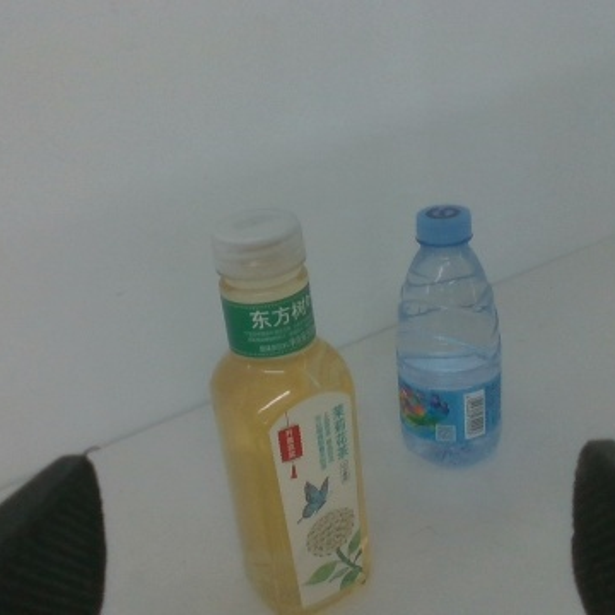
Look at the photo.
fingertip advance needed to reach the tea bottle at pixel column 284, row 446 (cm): 20.1
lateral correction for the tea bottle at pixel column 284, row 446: left
